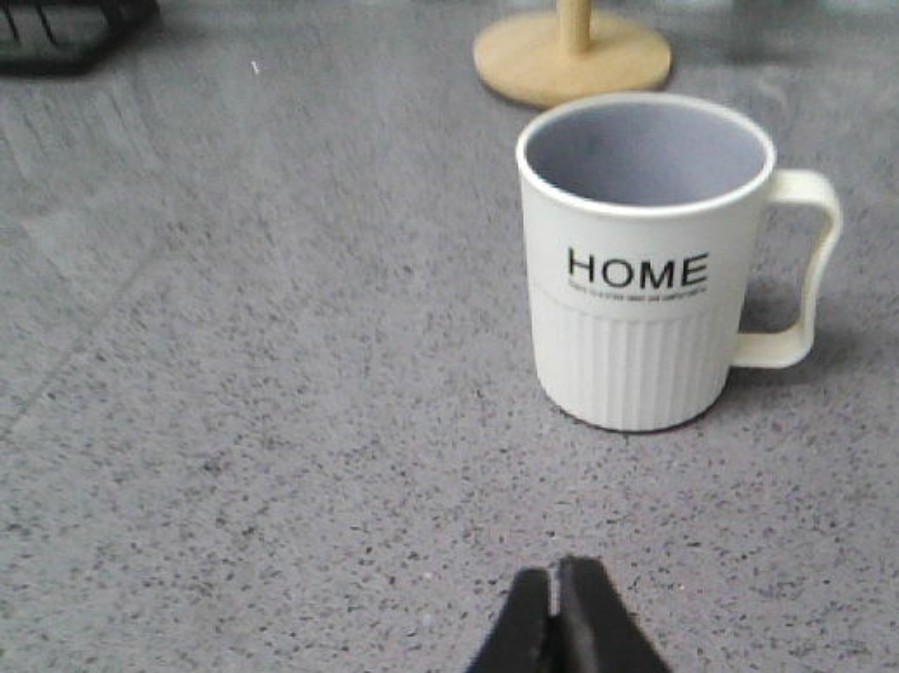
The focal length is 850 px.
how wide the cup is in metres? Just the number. 0.102
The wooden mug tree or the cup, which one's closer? cup
